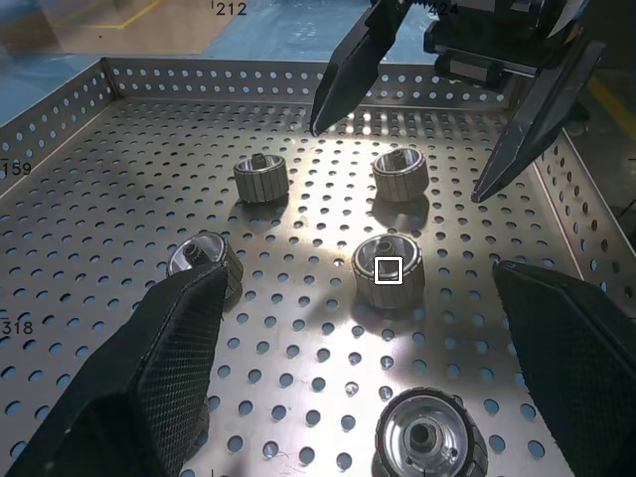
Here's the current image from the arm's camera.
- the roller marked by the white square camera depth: 199 mm
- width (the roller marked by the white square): 33 mm
